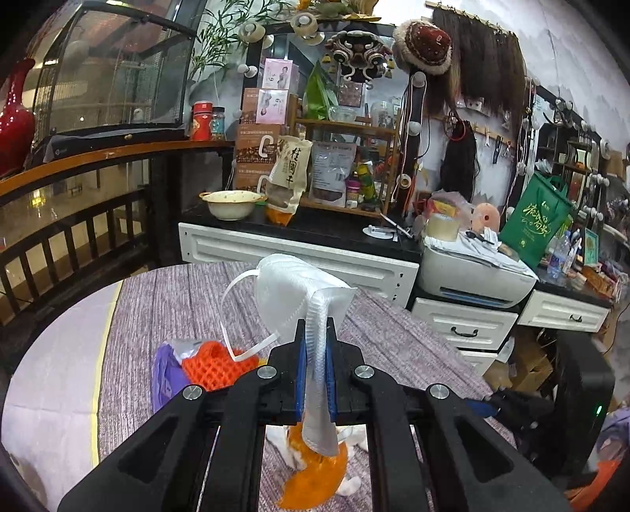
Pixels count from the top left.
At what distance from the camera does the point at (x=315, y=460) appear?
0.148 metres
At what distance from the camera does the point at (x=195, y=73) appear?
0.789 metres
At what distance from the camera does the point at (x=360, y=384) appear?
0.071 metres
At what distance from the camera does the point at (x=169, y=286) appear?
0.413 metres
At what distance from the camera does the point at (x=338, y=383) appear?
0.073 metres
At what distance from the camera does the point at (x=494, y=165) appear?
0.768 metres
